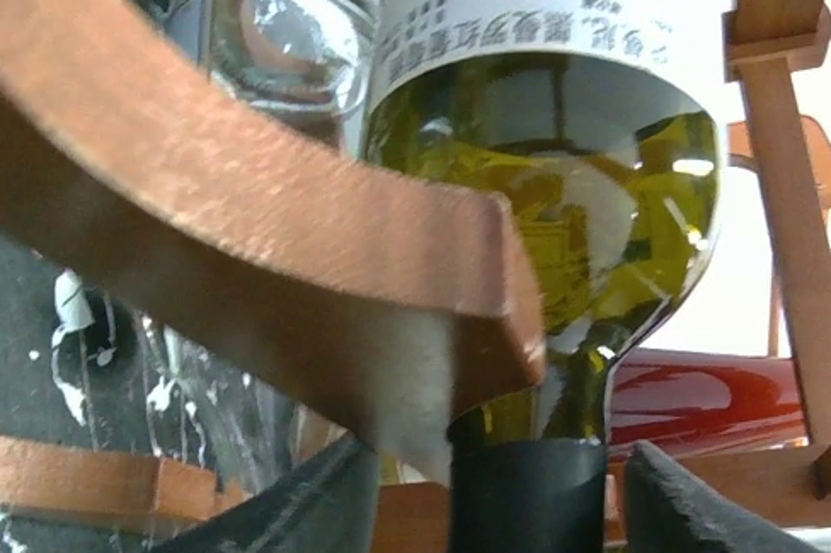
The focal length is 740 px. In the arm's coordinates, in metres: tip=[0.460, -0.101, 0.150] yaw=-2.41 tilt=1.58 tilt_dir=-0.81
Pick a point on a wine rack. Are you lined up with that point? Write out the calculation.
Wine rack: at (201, 211)
Going straight down, the gripper lands at: (494, 452)
Error right in the image ≈ -0.085 m
Error up in the image ≈ -0.031 m (measured parallel to the ground, though from here the point appears above the landing spot)
Image right, in the arm's axes = (cos(yaw), sin(yaw)) = (cos(-2.41), sin(-2.41)) = (-0.744, -0.668)
Image up, in the arm's axes = (-sin(yaw), cos(yaw)) = (0.668, -0.744)
Move = error right × image right + error up × image up = -0.085 × (-0.744, -0.668) + (-0.031) × (0.668, -0.744) = (0.043, 0.080) m
Goal = tip + move = (0.460, -0.101) + (0.043, 0.080) = (0.503, -0.021) m
Length of the move = √(0.043² + 0.080²) = 0.091 m
Lined up (within 0.02 m)? 0.091 ≥ 0.02, so no
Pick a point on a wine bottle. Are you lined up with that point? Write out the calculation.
Wine bottle: at (547, 46)
Going straight down, the gripper lands at: (494, 452)
Error right in the image ≈ -0.065 m (measured parallel to the ground, though from here the point appears right of the landing spot)
Error up in the image ≈ 0.033 m
Image right, in the arm's axes = (cos(yaw), sin(yaw)) = (cos(-2.41), sin(-2.41)) = (-0.744, -0.668)
Image up, in the arm's axes = (-sin(yaw), cos(yaw)) = (0.668, -0.744)
Move = error right × image right + error up × image up = -0.065 × (-0.744, -0.668) + 0.033 × (0.668, -0.744) = (0.070, 0.019) m
Goal = tip + move = (0.460, -0.101) + (0.070, 0.019) = (0.530, -0.082) m
Length of the move = √(0.070² + 0.019²) = 0.073 m
Lined up (within 0.02 m)? 0.073 ≥ 0.02, so no
